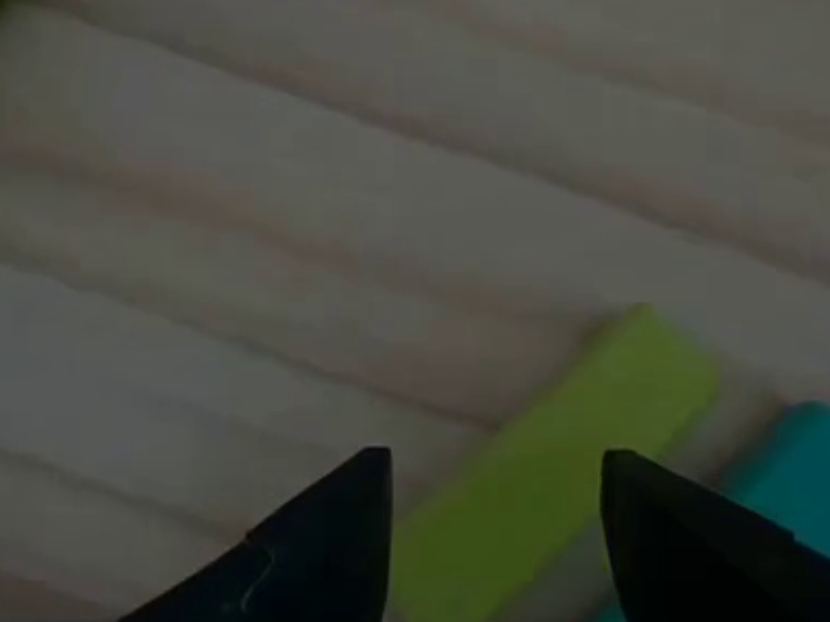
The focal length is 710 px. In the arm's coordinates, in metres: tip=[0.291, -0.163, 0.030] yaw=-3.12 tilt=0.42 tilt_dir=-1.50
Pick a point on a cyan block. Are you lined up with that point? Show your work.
Cyan block: pixel (815, 477)
Going straight down, the gripper lands at: (491, 454)
Offset right in the picture ≈ 0.061 m
Offset up in the picture ≈ -0.004 m
Picture right, in the arm's axes = (cos(yaw), sin(yaw)) = (cos(-3.12), sin(-3.12)) = (-1.000, -0.022)
Picture up, in the arm's axes = (-sin(yaw), cos(yaw)) = (0.022, -1.000)
Move = offset right * picture right + offset up * picture up = 0.061 * (-1.000, -0.022) + (-0.004) * (0.022, -1.000) = (-0.061, 0.003) m
Goal = tip + move = (0.291, -0.163) + (-0.061, 0.003) = (0.230, -0.160) m
Length of the move = sqrt((-0.061)^2 + 0.003^2) = 0.061 m
Lined up (within 0.02 m)? 0.061 >= 0.02, so no
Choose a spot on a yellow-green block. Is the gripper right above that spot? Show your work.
Yellow-green block: pixel (552, 477)
Going straight down, the gripper lands at: (491, 454)
Offset right in the picture ≈ 0.012 m
Offset up in the picture ≈ -0.004 m
Picture right, in the arm's axes = (cos(yaw), sin(yaw)) = (cos(-3.12), sin(-3.12)) = (-1.000, -0.022)
Picture up, in the arm's axes = (-sin(yaw), cos(yaw)) = (0.022, -1.000)
Move = offset right * picture right + offset up * picture up = 0.012 * (-1.000, -0.022) + (-0.004) * (0.022, -1.000) = (-0.012, 0.004) m
Goal = tip + move = (0.291, -0.163) + (-0.012, 0.004) = (0.279, -0.159) m
Length of the move = sqrt((-0.012)^2 + 0.004^2) = 0.013 m
Lined up (within 0.02 m)? 0.013 < 0.02, so yes
